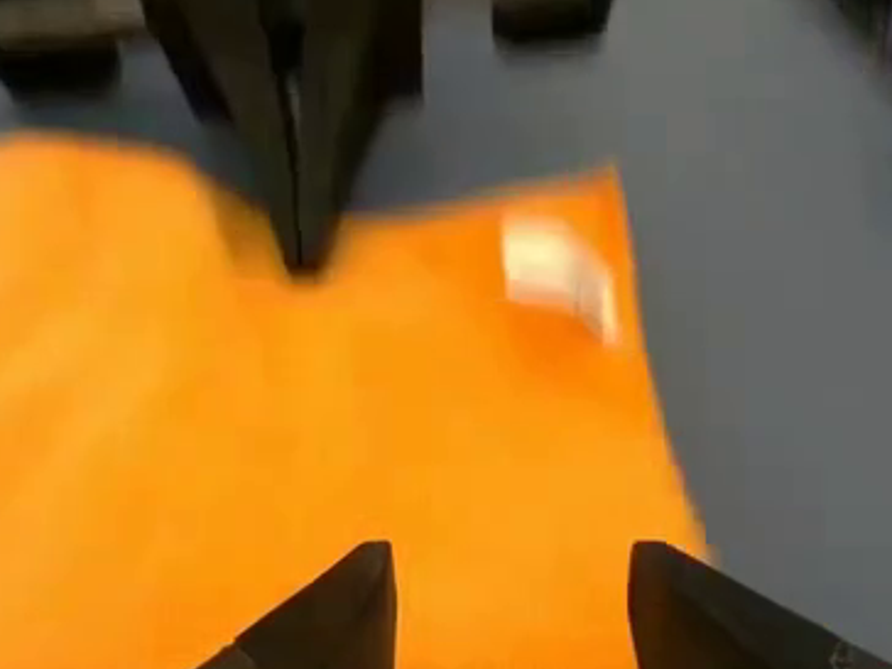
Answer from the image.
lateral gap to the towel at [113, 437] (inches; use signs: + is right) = -3.3
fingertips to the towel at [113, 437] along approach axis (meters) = 0.074
